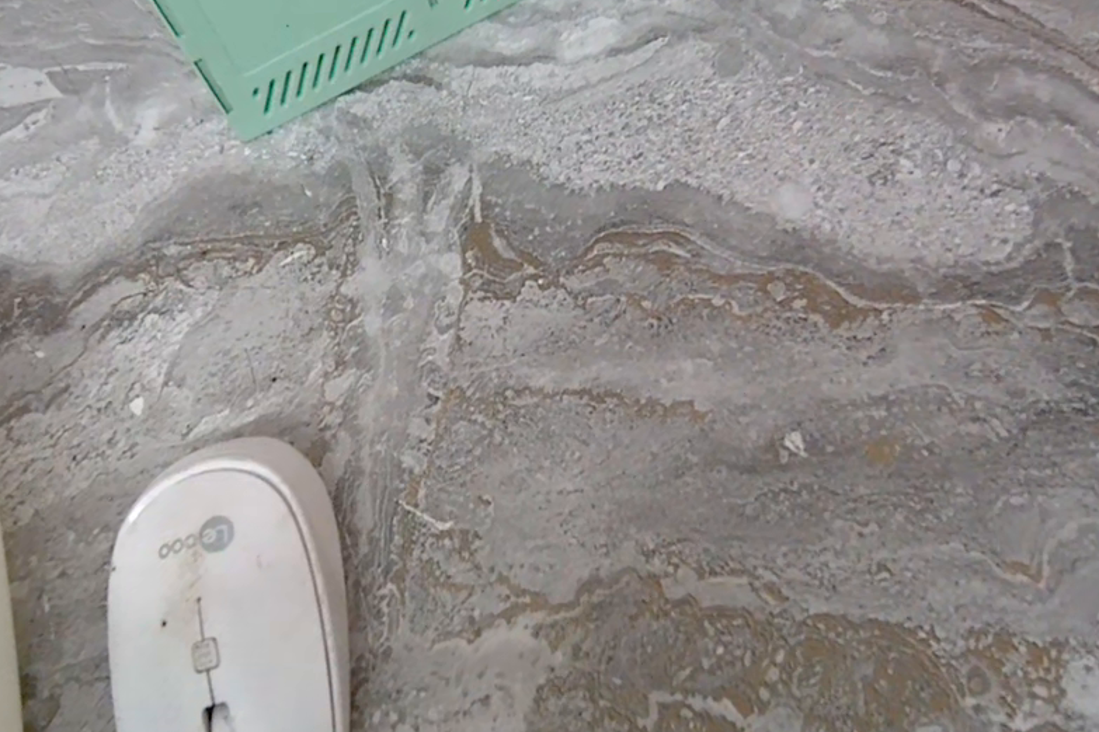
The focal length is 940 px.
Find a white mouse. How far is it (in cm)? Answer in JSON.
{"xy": [229, 649], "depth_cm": 23.1}
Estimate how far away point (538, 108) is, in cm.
32.4
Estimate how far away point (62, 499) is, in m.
0.295
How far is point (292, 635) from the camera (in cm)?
23.2
